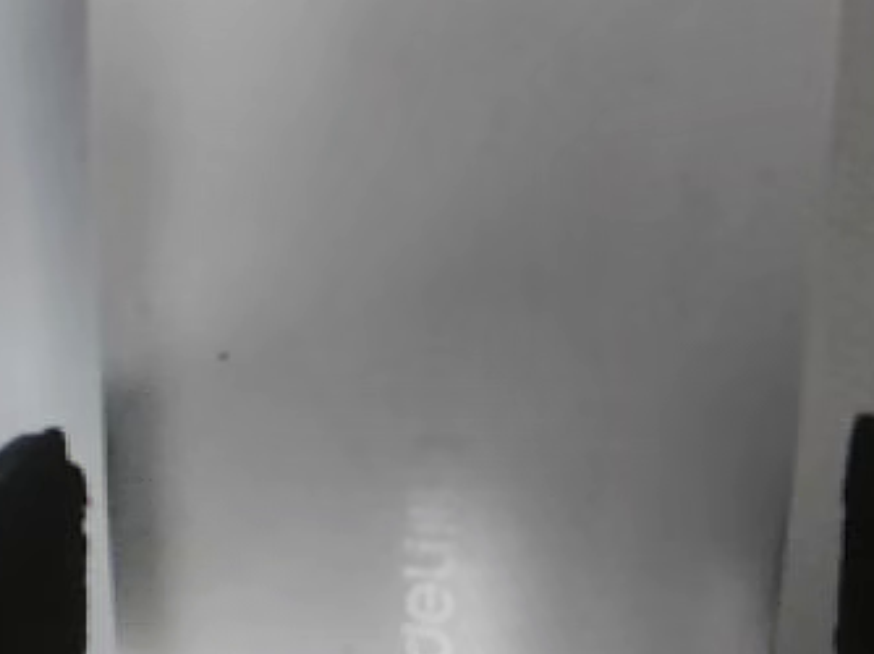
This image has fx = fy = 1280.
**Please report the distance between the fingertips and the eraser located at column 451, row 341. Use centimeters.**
2.1 cm

